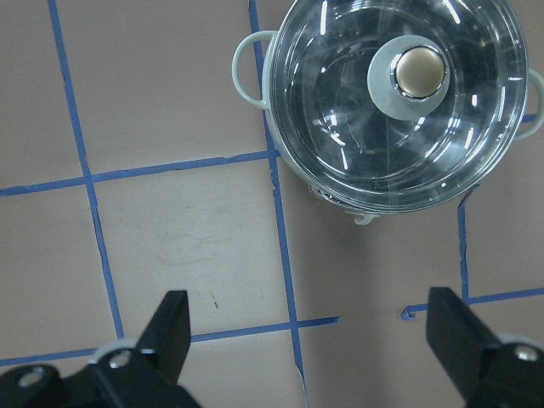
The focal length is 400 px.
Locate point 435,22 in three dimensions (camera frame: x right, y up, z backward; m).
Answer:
(0.161, 0.185, -0.407)

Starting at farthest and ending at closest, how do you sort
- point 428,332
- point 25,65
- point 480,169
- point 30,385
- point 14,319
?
point 14,319 → point 25,65 → point 480,169 → point 428,332 → point 30,385

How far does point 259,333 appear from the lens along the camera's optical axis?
0.549m

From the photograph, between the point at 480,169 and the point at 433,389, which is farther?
the point at 433,389

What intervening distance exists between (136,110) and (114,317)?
0.279m

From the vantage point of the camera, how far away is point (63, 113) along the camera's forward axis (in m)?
0.495

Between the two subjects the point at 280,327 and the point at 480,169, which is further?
the point at 280,327

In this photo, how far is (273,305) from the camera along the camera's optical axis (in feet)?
1.781

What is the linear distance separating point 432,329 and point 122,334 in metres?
0.504

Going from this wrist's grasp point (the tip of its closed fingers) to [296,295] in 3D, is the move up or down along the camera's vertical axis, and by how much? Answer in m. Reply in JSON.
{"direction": "down", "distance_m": 0.088}

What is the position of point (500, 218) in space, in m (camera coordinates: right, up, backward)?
(0.295, -0.021, -0.529)

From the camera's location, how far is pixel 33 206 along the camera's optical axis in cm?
51.3

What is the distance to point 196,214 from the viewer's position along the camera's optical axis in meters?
0.520

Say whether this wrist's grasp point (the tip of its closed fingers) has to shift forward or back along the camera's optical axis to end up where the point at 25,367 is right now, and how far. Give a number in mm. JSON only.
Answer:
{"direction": "back", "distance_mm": 64}

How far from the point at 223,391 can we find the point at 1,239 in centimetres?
36.3

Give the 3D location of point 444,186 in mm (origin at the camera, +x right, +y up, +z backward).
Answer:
(162, 16, -391)

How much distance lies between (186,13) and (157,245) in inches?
11.53

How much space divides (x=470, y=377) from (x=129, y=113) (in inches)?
18.98

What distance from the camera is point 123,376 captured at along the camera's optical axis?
0.305 feet

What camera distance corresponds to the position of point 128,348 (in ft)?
0.350

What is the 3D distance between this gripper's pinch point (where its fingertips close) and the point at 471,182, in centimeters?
28.6

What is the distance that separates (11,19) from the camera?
476 mm

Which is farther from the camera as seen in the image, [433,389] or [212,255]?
[433,389]

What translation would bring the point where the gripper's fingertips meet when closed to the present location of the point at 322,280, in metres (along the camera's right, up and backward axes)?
(0.048, -0.066, -0.379)

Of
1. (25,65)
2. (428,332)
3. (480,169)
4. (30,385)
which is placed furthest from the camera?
(25,65)

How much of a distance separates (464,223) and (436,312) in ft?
1.434

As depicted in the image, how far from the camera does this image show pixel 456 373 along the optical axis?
0.120m
